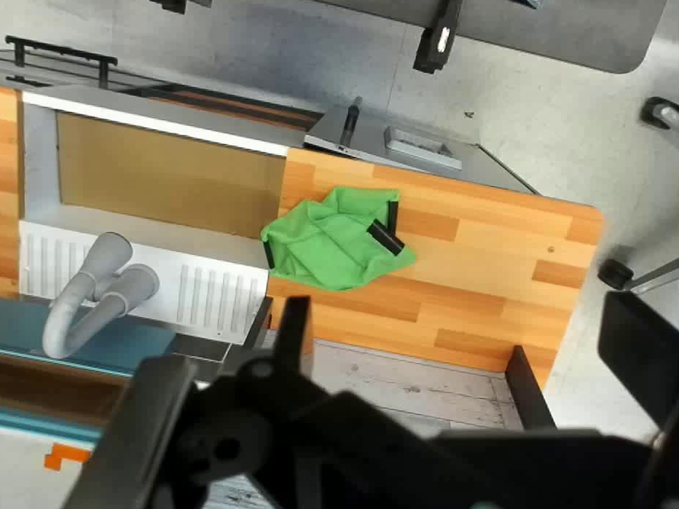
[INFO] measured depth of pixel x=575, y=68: 1064 mm
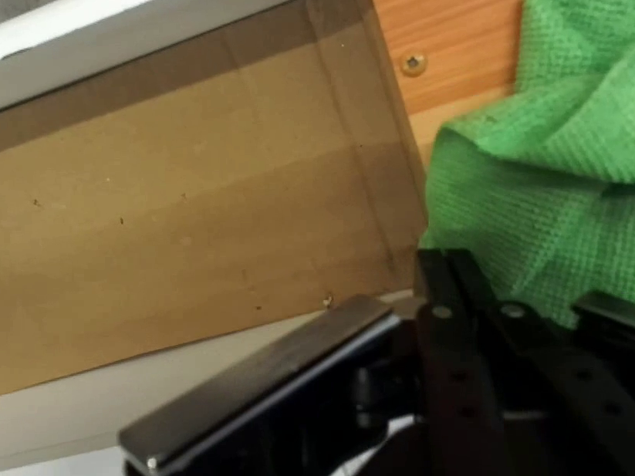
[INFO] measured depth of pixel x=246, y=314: 310 mm
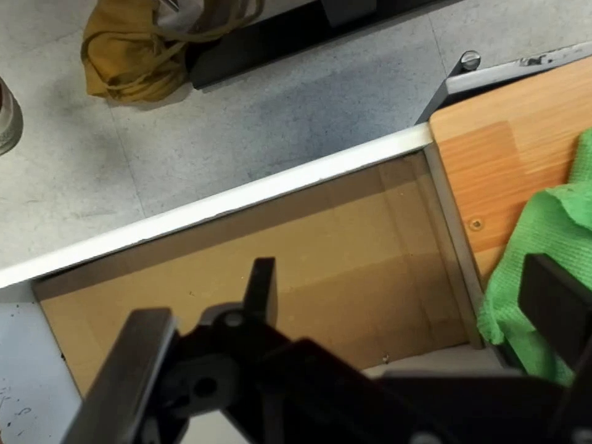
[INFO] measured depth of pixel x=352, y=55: 757 mm
